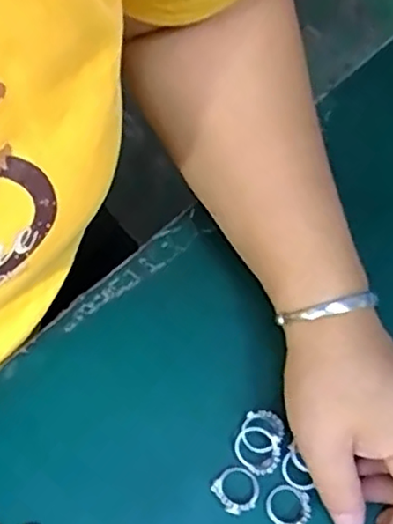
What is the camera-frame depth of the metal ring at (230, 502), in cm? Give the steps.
Opposite edges: (223, 470), (252, 509)
Real size across the line of sight ≈ 2.5 cm
Size in the image = √((252 - 223)² + (509 - 470)²) = 49 px
Focal length ≈ 640 px
Depth = focal length × real size / size in the image = 640 × 2.5 / 49 = 32.7 cm
